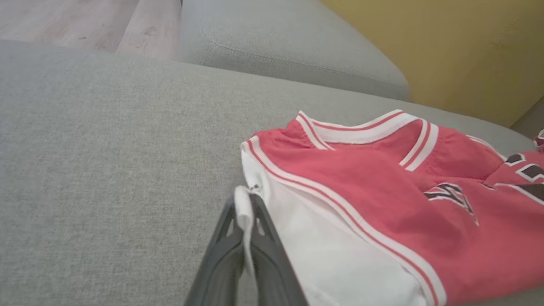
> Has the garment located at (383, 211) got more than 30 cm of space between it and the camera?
no
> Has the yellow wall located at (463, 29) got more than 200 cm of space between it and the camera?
no
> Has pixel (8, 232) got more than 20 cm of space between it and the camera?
no
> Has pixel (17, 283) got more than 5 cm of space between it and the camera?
yes
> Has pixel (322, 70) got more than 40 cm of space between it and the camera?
yes
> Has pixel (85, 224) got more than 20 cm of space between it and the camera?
no
